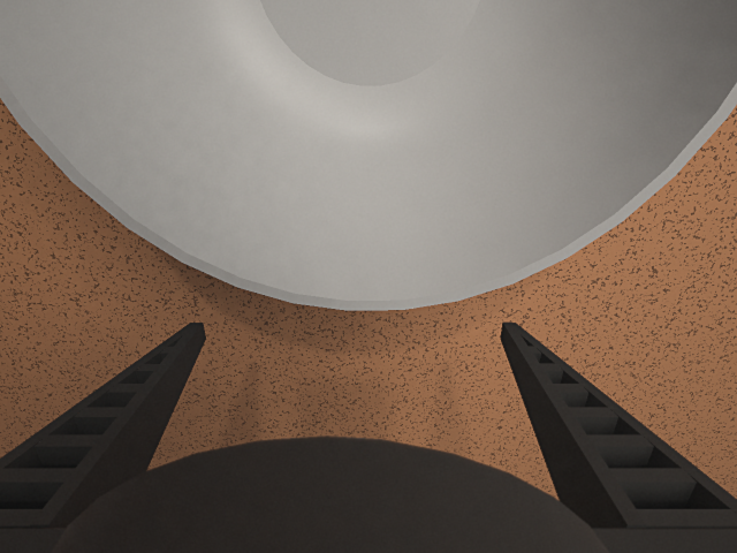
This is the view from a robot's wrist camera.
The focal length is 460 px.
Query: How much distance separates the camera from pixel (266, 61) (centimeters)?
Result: Close to 13.8cm.
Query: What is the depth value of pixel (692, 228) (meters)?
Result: 0.172m or so.
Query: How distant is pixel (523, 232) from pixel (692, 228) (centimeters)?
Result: They're about 9.7cm apart.
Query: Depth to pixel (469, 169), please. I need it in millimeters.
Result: Its depth is about 138mm.
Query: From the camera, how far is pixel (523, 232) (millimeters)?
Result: I'd say 121mm.
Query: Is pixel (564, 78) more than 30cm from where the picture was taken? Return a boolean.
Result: false
